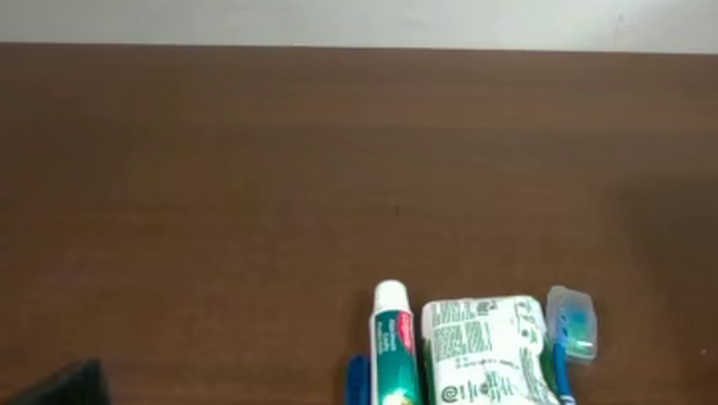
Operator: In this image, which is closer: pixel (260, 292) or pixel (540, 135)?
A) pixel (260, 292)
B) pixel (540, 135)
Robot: A
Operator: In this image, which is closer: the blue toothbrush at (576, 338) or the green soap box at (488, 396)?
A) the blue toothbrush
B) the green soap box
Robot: B
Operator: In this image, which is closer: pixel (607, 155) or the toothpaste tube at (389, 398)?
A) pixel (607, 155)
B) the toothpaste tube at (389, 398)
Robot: B
